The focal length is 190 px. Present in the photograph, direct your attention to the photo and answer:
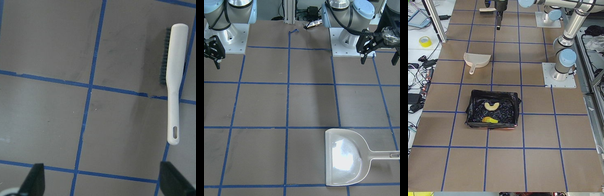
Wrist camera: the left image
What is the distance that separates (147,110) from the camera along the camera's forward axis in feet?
1.678

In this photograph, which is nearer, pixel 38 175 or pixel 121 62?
pixel 38 175

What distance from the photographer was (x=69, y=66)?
47.5 centimetres

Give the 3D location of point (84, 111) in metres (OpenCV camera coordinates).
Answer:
(-0.036, 0.035, 0.495)

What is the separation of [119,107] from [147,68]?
12.2cm

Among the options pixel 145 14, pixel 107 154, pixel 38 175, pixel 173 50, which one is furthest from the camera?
pixel 107 154

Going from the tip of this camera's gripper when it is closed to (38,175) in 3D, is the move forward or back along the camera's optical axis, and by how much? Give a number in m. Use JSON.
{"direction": "back", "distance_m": 0.034}

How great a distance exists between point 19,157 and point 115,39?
396mm

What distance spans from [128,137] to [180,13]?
0.341 meters

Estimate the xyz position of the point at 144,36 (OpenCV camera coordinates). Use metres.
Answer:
(0.115, -0.154, 0.482)

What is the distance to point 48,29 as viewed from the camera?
45.7 centimetres

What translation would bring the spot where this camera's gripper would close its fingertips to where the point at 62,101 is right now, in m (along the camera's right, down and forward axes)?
(-0.095, -0.050, 0.325)

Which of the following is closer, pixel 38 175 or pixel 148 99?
pixel 38 175

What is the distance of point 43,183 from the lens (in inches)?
5.55

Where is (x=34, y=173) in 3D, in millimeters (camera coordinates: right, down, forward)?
(-43, 51, 125)

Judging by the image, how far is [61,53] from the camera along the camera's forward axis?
469 millimetres

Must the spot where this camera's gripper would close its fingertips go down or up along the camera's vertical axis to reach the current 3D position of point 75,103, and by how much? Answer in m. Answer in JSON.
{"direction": "up", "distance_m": 0.043}

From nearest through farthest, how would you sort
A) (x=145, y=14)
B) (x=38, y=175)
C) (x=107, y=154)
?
1. (x=38, y=175)
2. (x=145, y=14)
3. (x=107, y=154)

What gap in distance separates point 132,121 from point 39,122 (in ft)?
0.808

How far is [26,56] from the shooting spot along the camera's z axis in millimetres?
461

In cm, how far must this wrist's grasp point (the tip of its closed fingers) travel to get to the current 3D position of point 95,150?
36.3

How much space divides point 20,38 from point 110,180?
445 millimetres

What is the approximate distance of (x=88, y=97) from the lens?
1.612 ft

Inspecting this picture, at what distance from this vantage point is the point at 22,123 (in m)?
0.484

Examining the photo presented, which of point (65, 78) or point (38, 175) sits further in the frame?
point (65, 78)

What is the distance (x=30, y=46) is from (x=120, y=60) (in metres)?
0.226

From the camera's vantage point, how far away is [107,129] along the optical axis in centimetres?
50.8
